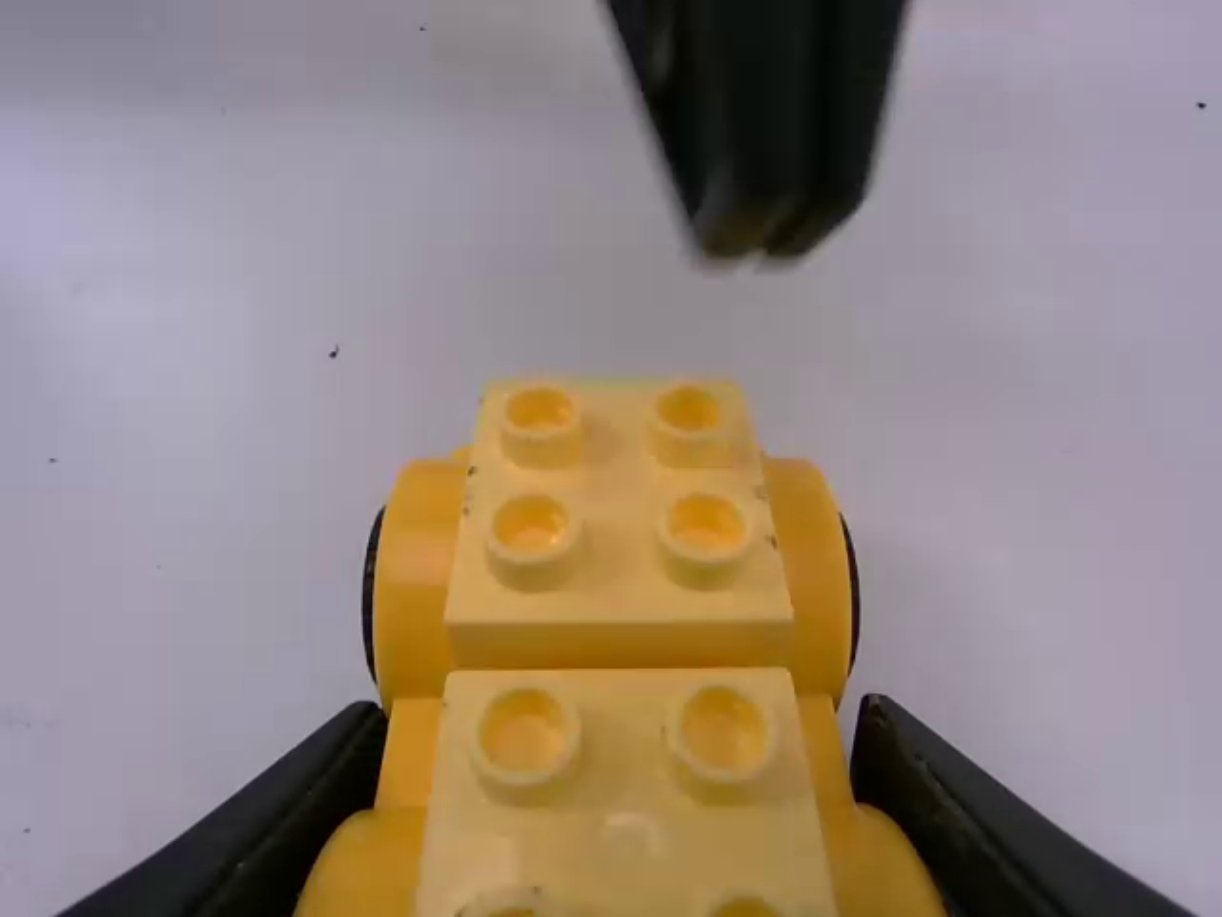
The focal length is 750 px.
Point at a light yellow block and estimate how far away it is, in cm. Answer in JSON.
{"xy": [596, 793], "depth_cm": 6.1}
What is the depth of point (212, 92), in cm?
22.8
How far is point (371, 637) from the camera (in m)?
0.09
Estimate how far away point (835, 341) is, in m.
0.16
